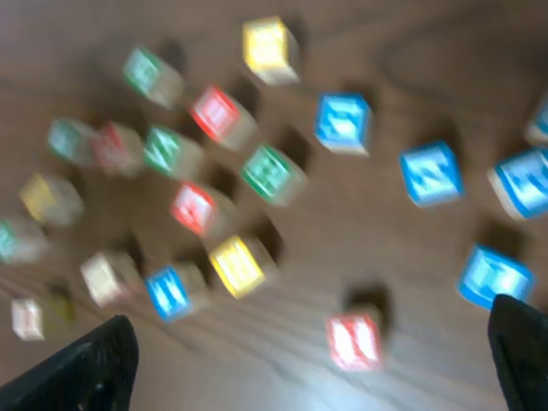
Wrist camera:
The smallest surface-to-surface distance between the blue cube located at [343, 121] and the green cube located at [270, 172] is 2.4 cm.
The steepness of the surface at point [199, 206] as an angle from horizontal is 1 degree.
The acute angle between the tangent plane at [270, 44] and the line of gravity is 87 degrees.
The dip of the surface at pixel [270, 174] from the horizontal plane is 1 degree.
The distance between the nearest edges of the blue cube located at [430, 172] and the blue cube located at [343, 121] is 2.5 cm.
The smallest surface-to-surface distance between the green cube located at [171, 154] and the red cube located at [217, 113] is 1.7 cm.
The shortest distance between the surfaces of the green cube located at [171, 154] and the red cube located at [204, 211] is 1.5 cm.
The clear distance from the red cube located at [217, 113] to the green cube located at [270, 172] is 3.0 cm.
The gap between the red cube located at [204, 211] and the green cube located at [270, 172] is 2.7 cm.
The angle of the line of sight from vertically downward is 24 degrees.
